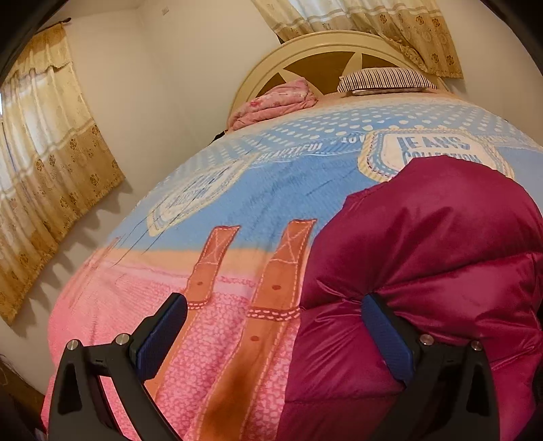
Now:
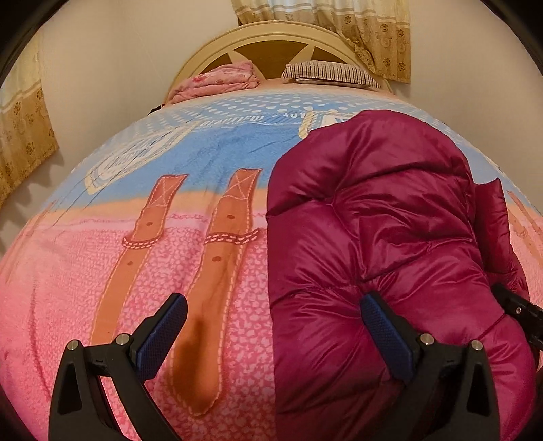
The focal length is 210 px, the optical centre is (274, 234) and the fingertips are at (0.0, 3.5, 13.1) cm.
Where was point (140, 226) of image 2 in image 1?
[191, 284]
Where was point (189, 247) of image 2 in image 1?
[234, 316]
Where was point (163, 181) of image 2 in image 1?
[216, 233]
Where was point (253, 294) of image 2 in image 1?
[284, 379]
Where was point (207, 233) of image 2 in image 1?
[251, 304]
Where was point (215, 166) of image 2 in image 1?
[268, 215]
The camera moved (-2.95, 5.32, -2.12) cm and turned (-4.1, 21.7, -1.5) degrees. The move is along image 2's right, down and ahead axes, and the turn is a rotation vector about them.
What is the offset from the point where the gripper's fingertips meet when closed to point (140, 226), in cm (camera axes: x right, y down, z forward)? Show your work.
In image 1: (191, 284)
Lens distortion: too large to triangulate
Estimated depth ≈ 21.4 cm
Right of the camera ≈ -15.9 cm
Down from the camera ≈ -1.0 cm
Offset = (right, down, depth) − fingertips = (-15.9, -1.0, 21.4) − (0.0, 3.5, 13.1) = (-15.9, -4.5, 8.3) cm
Would the fingertips close on that exact spot? no
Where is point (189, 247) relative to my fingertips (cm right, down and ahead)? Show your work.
In image 1: (234, 316)
Lens distortion: too large to triangulate
Estimated depth ≈ 18.7 cm
Right of the camera ≈ -8.0 cm
Down from the camera ≈ 1.2 cm
Offset = (right, down, depth) − fingertips = (-8.0, 1.2, 18.7) − (0.0, 3.5, 13.1) = (-8.0, -2.3, 5.6) cm
Would the fingertips close on that exact spot? no
